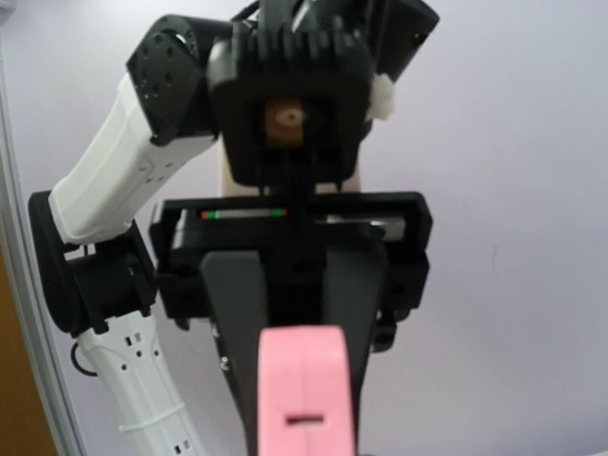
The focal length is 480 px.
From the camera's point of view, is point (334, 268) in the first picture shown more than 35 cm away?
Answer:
no
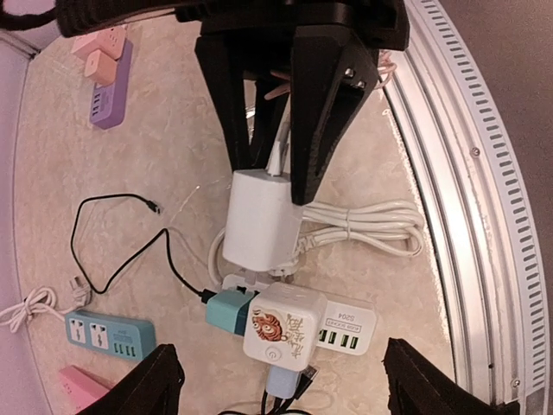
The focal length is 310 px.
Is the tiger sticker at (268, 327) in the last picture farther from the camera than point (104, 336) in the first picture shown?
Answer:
no
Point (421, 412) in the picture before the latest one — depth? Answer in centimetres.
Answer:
62.1 cm
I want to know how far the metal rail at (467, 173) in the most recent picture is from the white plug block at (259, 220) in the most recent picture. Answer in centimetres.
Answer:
26.5 cm
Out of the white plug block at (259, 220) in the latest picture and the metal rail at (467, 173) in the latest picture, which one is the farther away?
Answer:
the metal rail
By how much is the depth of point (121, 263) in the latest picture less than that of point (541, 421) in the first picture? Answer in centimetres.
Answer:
23.8 cm
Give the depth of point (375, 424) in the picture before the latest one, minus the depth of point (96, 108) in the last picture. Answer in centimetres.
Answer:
23.2 cm
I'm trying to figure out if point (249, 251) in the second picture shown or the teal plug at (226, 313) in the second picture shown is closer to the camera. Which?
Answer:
point (249, 251) in the second picture shown
